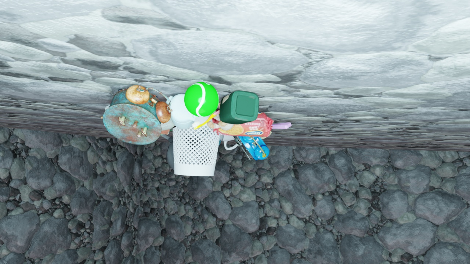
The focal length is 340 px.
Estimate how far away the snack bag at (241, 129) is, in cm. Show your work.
Edges: (213, 128), (270, 133)
True size across the view ≈ 16.5 cm
Apparent size = √((270 − 213)² + (133 − 128)²) = 57 px
Distance = focal length × true size / apparent size = 340 × 16.5 / 57 = 98.4 cm
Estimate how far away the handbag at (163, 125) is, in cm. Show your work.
Edges: (105, 110), (174, 126)
True size across the view ≈ 19.5 cm
Apparent size = √((174 − 105)² + (126 − 110)²) = 71 px
Distance = focal length × true size / apparent size = 340 × 19.5 / 71 = 93.4 cm
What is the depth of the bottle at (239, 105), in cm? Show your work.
Edges: (219, 107), (258, 107)
True size across the view ≈ 8.6 cm
Apparent size = 258 − 219 = 39 px
Distance = focal length × true size / apparent size = 340 × 8.6 / 39 = 75.0 cm
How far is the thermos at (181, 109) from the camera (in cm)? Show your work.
Edges: (171, 96), (187, 128)
True size across the view ≈ 8.9 cm
Apparent size = √((187 − 171)² + (128 − 96)²) = 36 px
Distance = focal length × true size / apparent size = 340 × 8.9 / 36 = 84.1 cm
